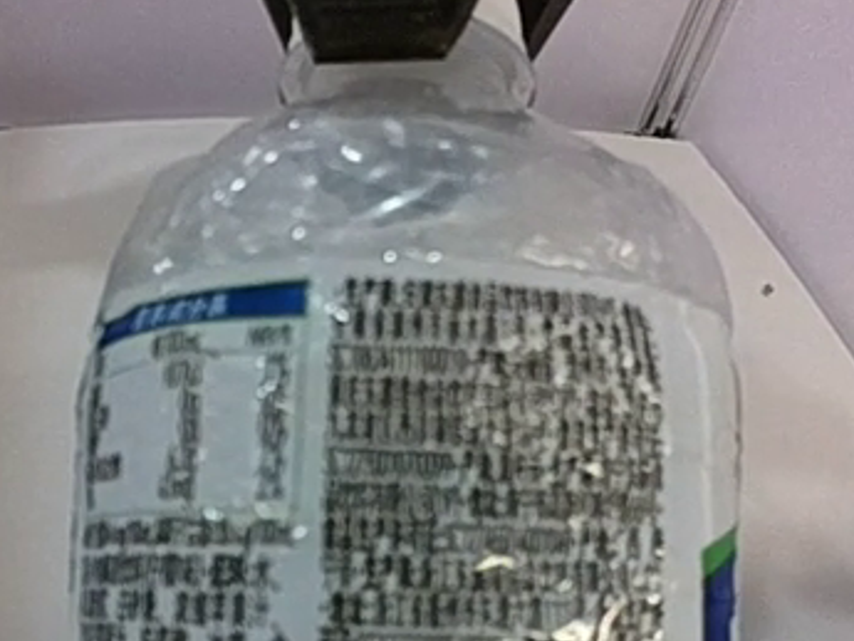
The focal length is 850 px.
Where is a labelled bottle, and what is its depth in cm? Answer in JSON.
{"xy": [409, 461], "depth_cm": 5.8}
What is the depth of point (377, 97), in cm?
8.2
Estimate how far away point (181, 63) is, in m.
0.65
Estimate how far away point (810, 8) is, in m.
0.60
